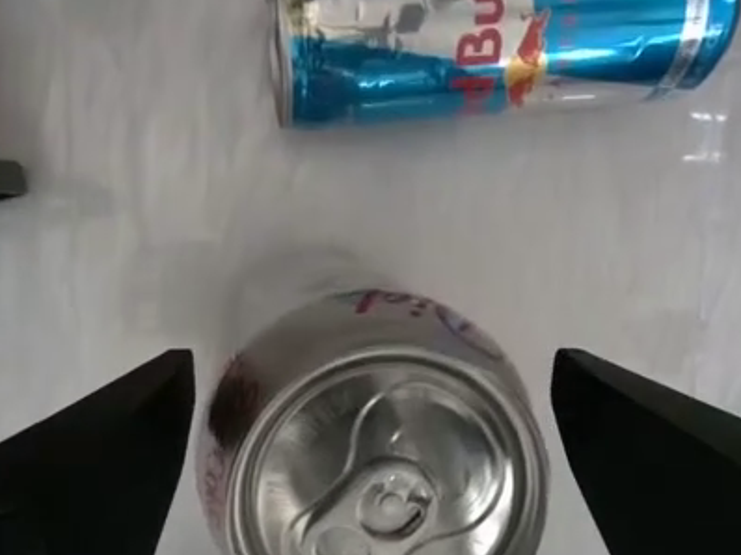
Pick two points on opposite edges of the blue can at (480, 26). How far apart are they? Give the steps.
Physical size ≈ 13.5 cm
Opposite edges: (275, 38), (739, 11)
Size in the image = √((739 - 275)² + (38 - 11)²) = 465 px
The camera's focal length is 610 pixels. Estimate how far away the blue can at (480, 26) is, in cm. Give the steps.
Depth = focal length · physical size / size in the image = 610 · 13.5 / 465 = 17.7 cm
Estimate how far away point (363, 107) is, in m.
0.170
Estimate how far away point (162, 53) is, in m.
0.203
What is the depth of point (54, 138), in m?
0.201
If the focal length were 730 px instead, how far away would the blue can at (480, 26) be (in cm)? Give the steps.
Depth = focal length · physical size / size in the image = 730 · 13.5 / 465 = 21.2 cm
